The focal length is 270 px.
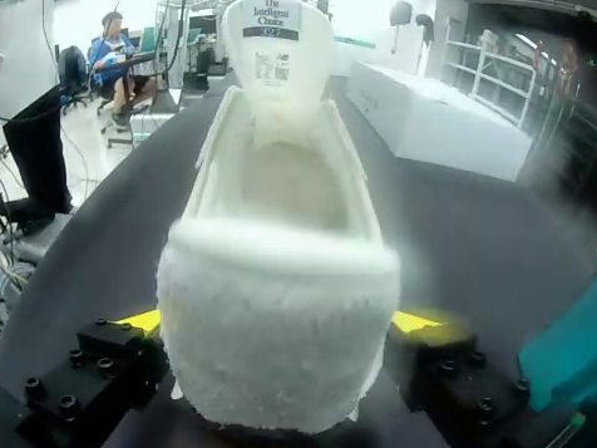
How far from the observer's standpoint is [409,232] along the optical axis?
0.782ft

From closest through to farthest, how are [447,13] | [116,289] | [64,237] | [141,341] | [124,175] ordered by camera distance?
[141,341]
[116,289]
[64,237]
[124,175]
[447,13]

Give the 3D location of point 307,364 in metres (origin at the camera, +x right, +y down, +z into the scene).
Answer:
(0.002, 0.029, 0.049)

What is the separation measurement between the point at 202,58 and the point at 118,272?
4017 mm

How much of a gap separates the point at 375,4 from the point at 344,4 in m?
0.521

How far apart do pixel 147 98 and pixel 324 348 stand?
2642 mm

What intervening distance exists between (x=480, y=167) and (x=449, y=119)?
12.3cm

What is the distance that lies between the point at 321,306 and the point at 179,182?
0.825 ft

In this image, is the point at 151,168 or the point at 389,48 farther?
the point at 389,48

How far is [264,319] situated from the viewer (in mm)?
45

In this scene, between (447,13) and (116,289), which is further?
(447,13)

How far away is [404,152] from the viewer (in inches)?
14.16

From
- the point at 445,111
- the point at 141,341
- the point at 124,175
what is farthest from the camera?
the point at 445,111

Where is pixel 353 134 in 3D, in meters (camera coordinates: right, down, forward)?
(0.090, -0.144, 0.408)

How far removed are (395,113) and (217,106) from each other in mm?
329

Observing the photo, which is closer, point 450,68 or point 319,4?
point 319,4

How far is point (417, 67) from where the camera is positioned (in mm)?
3638

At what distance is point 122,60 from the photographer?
4.602ft

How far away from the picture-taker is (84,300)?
13.8 cm

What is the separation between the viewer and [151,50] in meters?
1.618

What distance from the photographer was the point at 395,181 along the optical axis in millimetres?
309

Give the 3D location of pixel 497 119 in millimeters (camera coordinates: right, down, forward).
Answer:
(332, -164, 320)

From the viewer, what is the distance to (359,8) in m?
3.029
